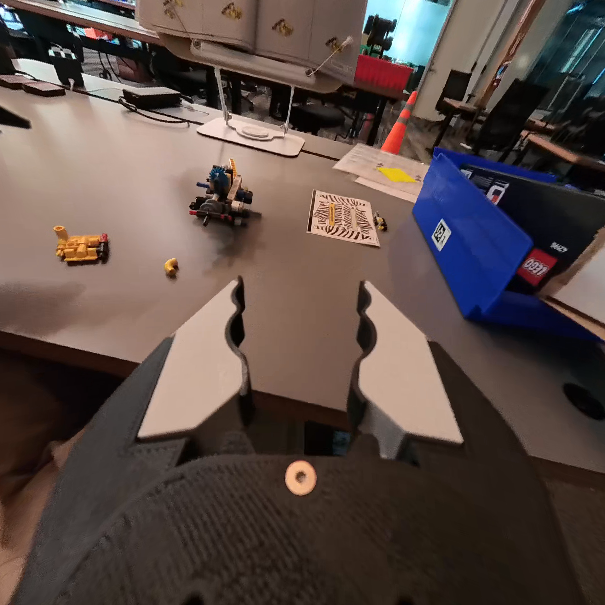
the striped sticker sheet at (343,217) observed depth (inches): 15.9
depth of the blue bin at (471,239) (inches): 11.3
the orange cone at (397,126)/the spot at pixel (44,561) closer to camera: spot at pixel (44,561)
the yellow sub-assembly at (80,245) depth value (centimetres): 24.1
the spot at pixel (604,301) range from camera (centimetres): 20.9
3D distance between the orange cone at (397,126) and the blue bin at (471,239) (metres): 3.097
